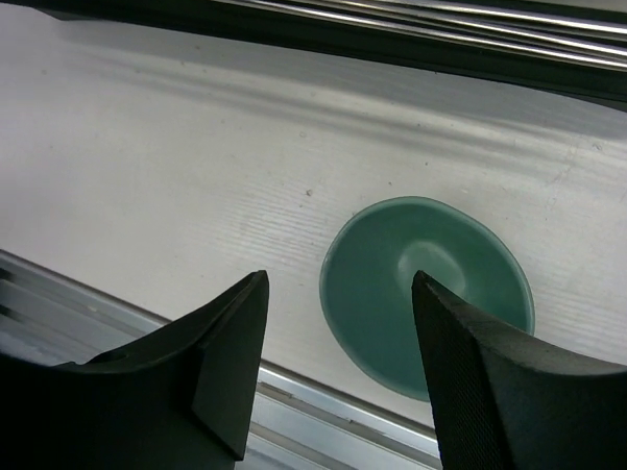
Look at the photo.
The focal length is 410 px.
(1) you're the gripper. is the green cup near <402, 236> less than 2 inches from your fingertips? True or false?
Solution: False
